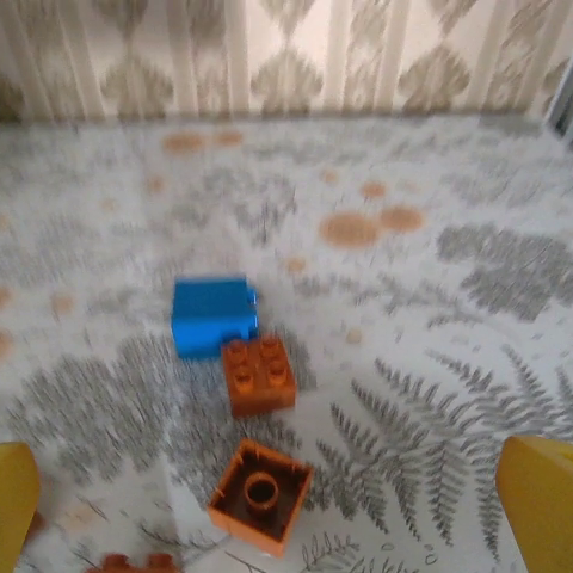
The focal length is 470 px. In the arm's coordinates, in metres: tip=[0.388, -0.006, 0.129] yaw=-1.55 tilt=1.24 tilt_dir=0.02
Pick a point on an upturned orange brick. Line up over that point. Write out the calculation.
Upturned orange brick: at (259, 493)
Where the gripper would land: below the image
Error right in the image ~ -0.004 m
Error up in the image ~ 0.035 m
Image right, in the arm's axes = (cos(yaw), sin(yaw)) = (cos(-1.55), sin(-1.55)) = (0.021, -1.000)
Image up, in the arm's axes = (-sin(yaw), cos(yaw)) = (1.000, 0.021)
Move = error right * image right + error up * image up = -0.004 * (0.021, -1.000) + 0.035 * (1.000, 0.021) = (0.035, 0.005) m
Target = tip + move = (0.388, -0.006) + (0.035, 0.005) = (0.423, -0.001) m
Distance to move = sqrt(0.035**2 + 0.005**2) = 0.035 m
Lined up to begin with (within 0.02 m)? 0.035 >= 0.02, so no
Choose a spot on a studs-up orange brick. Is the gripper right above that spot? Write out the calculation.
Studs-up orange brick: at (259, 377)
Where the gripper would land: below the image
Error right in the image ~ -0.004 m
Error up in the image ~ 0.087 m
Image right, in the arm's axes = (cos(yaw), sin(yaw)) = (cos(-1.55), sin(-1.55)) = (0.021, -1.000)
Image up, in the arm's axes = (-sin(yaw), cos(yaw)) = (1.000, 0.021)
Move = error right * image right + error up * image up = -0.004 * (0.021, -1.000) + 0.087 * (1.000, 0.021) = (0.087, 0.006) m
Target = tip + move = (0.388, -0.006) + (0.087, 0.006) = (0.475, 0.000) m
Distance to move = sqrt(0.087**2 + 0.006**2) = 0.087 m
Lined up (within 0.02 m)? 0.087 >= 0.02, so no
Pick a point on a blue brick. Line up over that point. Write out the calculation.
Blue brick: at (214, 314)
Where the gripper would land: below the image
Error right in the image ~ -0.026 m
Error up in the image ~ 0.117 m
Image right, in the arm's axes = (cos(yaw), sin(yaw)) = (cos(-1.55), sin(-1.55)) = (0.021, -1.000)
Image up, in the arm's axes = (-sin(yaw), cos(yaw)) = (1.000, 0.021)
Move = error right * image right + error up * image up = -0.026 * (0.021, -1.000) + 0.117 * (1.000, 0.021) = (0.116, 0.028) m
Target = tip + move = (0.388, -0.006) + (0.116, 0.028) = (0.504, 0.022) m
Distance to move = sqrt(0.116**2 + 0.028**2) = 0.119 m
Lined up to begin with (within 0.02 m)? 0.119 >= 0.02, so no
